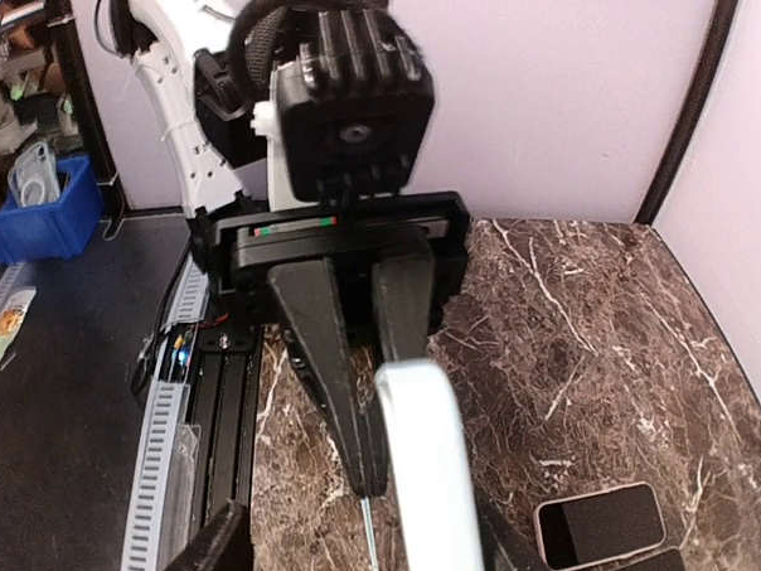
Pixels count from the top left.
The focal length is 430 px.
The end effector points straight at the phone at (586, 530) after shifting 8.9 in right and 10.3 in down.
Along where the gripper points, the separation between its tips and the phone at (586, 530) is 6.0 in.
